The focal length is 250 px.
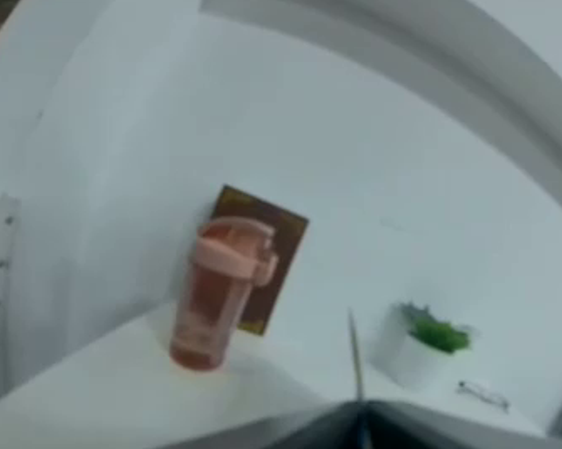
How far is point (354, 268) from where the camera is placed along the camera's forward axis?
0.46 metres

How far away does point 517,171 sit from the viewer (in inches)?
17.32

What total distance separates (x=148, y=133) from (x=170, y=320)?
36.6 cm

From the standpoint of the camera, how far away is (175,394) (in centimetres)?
22.7

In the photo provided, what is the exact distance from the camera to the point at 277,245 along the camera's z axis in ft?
1.40

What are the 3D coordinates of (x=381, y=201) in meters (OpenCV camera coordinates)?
(0.190, -0.049, 0.466)

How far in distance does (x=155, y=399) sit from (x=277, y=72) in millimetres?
559

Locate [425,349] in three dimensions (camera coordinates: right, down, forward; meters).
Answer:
(0.241, 0.213, 0.347)

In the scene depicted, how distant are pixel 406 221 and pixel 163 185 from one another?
1.569 ft

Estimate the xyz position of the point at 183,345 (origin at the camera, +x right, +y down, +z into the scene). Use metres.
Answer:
(-0.118, 0.132, 0.273)

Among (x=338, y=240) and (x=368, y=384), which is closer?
(x=368, y=384)

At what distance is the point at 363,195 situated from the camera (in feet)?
1.54

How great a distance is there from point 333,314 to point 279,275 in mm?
138

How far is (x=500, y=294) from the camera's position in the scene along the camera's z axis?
426mm

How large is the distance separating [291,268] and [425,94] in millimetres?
464

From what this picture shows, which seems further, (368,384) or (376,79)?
(376,79)

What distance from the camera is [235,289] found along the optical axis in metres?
0.27

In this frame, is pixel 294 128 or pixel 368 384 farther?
pixel 294 128

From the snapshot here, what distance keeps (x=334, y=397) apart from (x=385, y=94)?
0.57 meters

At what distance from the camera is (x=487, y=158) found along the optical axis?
45.0 cm

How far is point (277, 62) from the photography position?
0.50m
